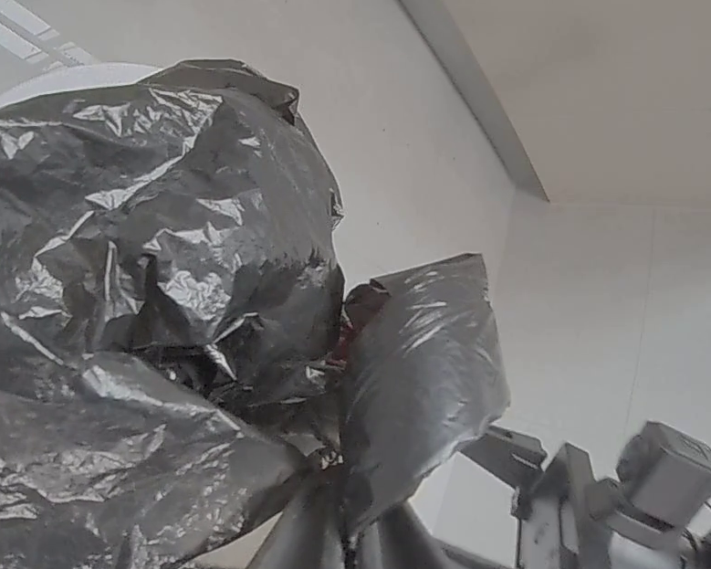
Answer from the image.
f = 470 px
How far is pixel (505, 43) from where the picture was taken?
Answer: 722mm.
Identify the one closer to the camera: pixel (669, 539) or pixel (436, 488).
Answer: Pixel (669, 539).
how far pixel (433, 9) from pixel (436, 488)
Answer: 1052mm.
